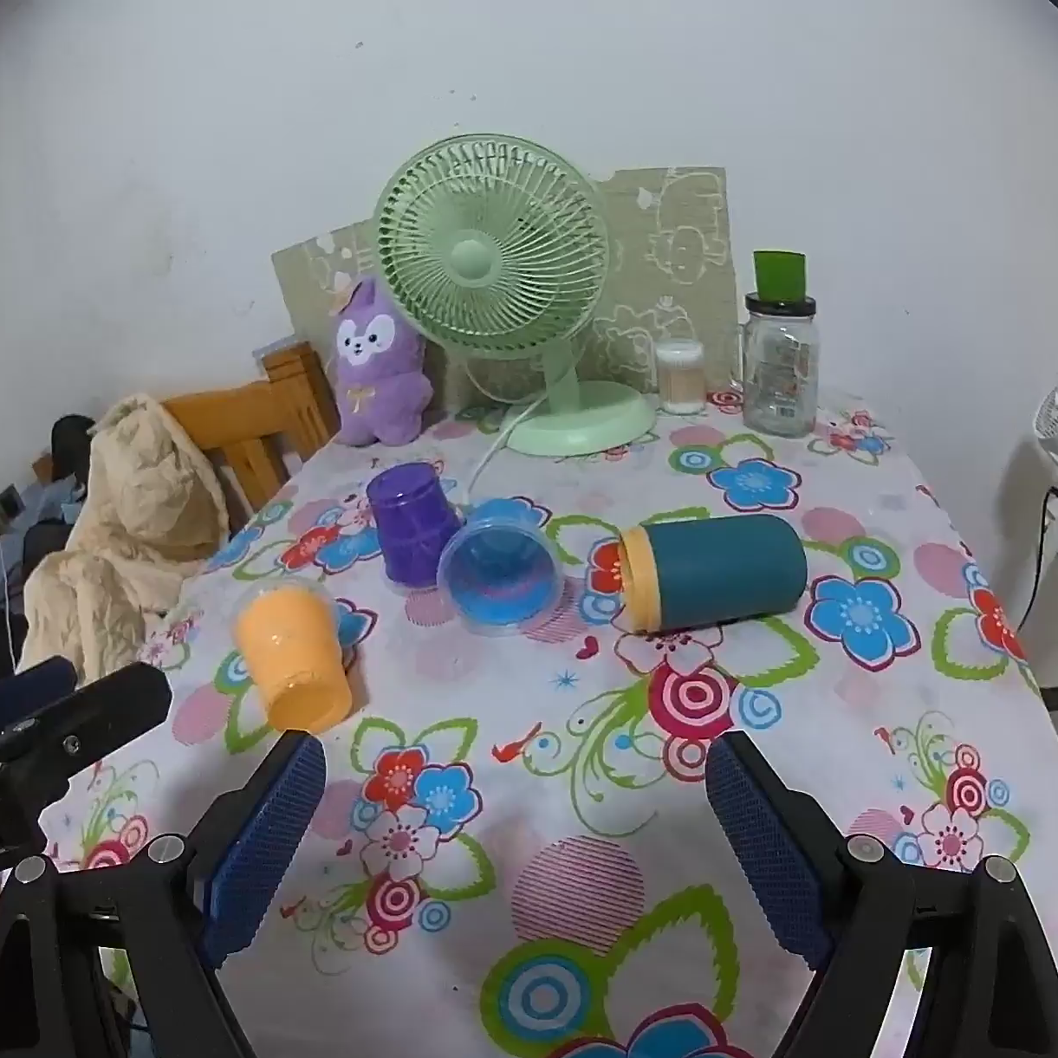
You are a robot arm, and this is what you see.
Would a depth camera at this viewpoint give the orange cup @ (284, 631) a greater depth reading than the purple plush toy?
No
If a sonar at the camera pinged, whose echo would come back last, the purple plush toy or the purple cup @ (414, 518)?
The purple plush toy
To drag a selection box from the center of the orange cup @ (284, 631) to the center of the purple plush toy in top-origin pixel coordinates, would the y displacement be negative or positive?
Negative
